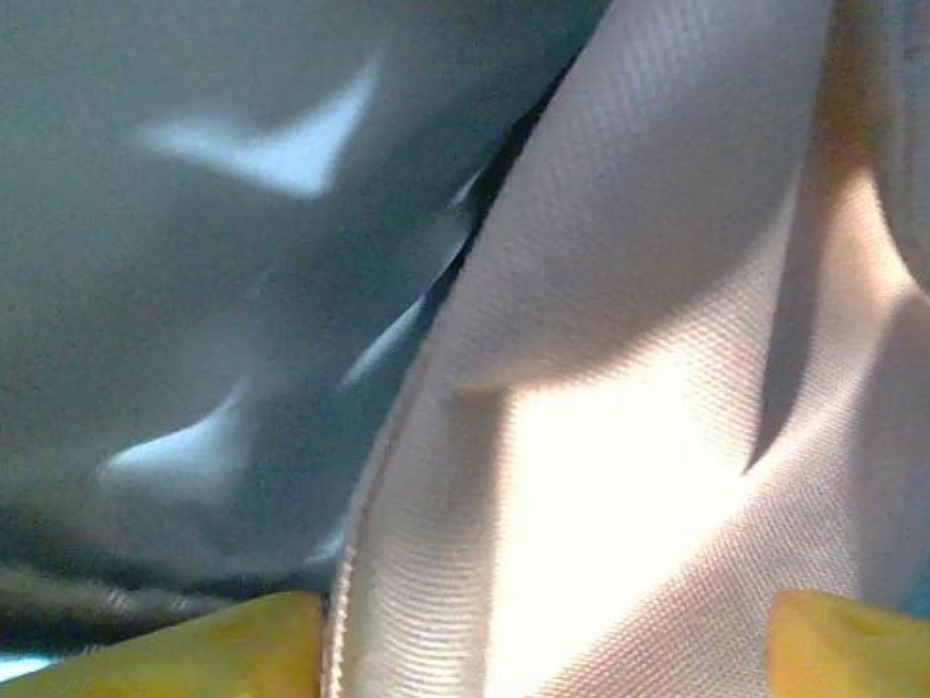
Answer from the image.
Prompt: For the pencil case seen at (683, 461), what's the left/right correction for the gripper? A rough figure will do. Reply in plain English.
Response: The lateral move that lines the hand up with the pencil case seen at (683, 461) is 0.02 m to the right.

